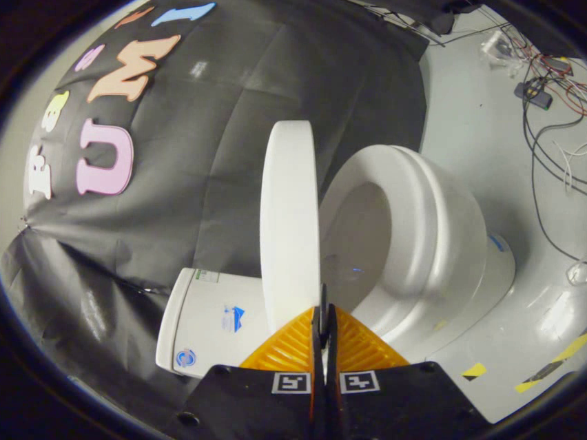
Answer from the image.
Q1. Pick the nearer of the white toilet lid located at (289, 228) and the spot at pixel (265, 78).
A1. white toilet lid located at (289, 228)

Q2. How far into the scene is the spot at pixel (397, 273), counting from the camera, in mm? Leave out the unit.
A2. 160

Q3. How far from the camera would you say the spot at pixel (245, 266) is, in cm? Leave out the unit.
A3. 74.1

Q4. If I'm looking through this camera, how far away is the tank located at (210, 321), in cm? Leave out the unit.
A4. 38.2

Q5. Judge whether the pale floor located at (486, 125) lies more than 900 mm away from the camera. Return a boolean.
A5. False

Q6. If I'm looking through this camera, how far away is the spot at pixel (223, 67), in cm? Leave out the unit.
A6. 51.2

